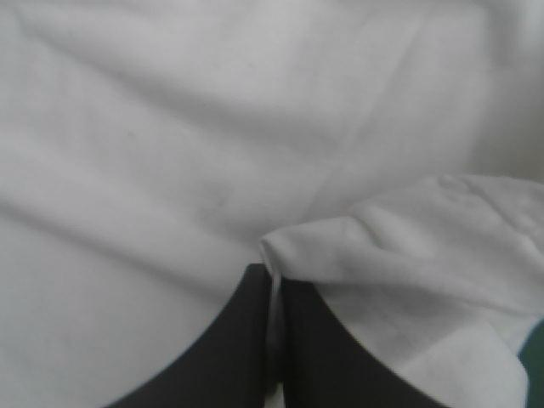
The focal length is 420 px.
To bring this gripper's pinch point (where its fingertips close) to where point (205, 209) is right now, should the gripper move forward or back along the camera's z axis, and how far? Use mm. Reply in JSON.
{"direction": "forward", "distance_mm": 55}

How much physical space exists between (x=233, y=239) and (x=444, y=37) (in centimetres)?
11.0

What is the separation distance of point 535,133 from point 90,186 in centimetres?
17.7

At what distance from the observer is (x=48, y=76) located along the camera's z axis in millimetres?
183

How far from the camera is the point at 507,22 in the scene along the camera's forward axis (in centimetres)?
15.1

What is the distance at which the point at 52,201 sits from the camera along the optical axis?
0.187m

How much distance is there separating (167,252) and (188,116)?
0.057m

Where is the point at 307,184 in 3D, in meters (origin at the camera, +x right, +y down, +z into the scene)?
(0.015, 0.000, 0.168)

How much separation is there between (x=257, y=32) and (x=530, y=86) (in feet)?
0.334

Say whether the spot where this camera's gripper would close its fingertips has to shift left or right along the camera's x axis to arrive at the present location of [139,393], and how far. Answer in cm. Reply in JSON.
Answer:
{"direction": "left", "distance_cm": 2.1}

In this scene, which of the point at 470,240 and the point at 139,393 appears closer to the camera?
the point at 139,393

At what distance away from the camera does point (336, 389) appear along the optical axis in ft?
0.209

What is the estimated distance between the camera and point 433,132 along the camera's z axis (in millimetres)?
160

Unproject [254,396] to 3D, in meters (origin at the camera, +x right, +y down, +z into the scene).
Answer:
(-0.002, 0.031, 0.063)

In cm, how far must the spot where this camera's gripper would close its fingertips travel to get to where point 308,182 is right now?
5.8

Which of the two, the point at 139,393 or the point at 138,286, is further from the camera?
the point at 138,286

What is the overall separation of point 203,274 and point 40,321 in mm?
83

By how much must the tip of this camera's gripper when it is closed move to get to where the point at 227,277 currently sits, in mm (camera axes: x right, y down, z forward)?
(-20, 7, 54)

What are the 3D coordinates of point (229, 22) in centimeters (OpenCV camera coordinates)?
(-1.6, -6.4, 16.6)

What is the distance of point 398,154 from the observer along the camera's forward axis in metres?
0.163

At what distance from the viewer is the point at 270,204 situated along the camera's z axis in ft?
0.560

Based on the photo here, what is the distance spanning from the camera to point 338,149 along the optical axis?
167 mm

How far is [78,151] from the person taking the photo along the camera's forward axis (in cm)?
18.2

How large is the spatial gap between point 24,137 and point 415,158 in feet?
0.550
